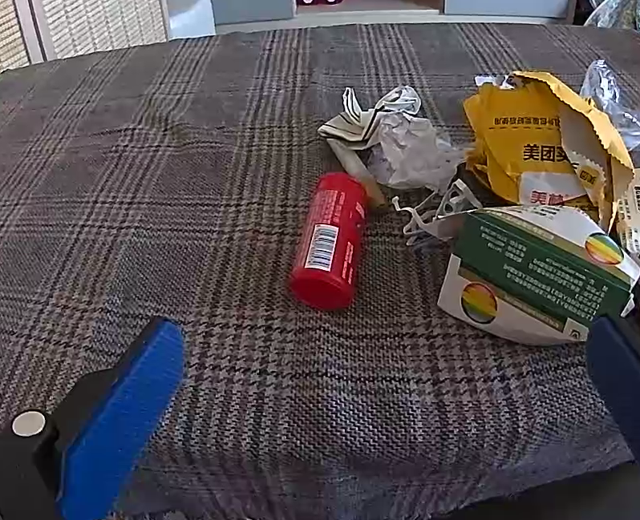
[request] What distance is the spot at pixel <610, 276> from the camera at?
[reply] 19.4 cm
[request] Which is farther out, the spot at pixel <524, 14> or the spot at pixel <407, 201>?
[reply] the spot at pixel <524, 14>
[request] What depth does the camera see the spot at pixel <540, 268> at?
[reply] 21.6 cm
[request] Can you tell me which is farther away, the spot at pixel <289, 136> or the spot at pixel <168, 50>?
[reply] the spot at pixel <168, 50>
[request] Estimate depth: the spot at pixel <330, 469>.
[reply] 22.4 cm
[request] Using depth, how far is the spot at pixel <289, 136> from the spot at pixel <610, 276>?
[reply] 28.3 cm
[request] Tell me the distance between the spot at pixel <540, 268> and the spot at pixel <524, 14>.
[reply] 157.7 cm
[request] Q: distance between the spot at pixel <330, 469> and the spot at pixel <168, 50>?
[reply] 53.8 cm
